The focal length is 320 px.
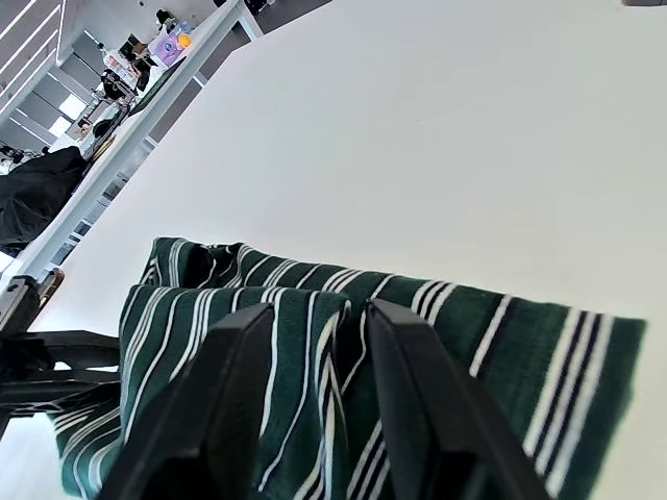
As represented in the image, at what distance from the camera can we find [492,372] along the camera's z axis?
10.2 centimetres

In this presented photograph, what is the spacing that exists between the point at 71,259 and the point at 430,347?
0.735 metres

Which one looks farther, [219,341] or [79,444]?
[79,444]

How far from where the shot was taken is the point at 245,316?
0.086m

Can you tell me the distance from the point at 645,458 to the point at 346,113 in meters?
0.260

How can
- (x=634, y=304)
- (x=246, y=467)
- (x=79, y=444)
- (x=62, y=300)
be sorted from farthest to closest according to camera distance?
(x=62, y=300)
(x=79, y=444)
(x=634, y=304)
(x=246, y=467)

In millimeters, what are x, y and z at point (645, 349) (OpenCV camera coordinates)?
(91, 23, 91)

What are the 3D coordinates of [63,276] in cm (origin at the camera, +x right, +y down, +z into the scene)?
(-46.7, 1.2, 55.1)

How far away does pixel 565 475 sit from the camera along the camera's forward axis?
0.285 ft

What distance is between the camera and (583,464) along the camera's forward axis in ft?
0.284

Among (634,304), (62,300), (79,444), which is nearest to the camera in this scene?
(634,304)

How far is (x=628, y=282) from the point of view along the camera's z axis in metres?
0.100

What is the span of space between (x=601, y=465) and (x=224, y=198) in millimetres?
318

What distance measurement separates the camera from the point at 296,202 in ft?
0.774

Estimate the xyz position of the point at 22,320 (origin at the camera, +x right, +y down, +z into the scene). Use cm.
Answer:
(-20.9, 3.4, 21.1)

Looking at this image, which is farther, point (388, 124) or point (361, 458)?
point (388, 124)

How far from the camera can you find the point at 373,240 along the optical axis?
0.568ft

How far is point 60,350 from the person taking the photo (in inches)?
8.20

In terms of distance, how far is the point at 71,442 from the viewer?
17.7 cm

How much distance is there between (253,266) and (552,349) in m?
0.161

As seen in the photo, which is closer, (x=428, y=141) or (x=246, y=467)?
(x=246, y=467)

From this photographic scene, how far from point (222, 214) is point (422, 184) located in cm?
20.0
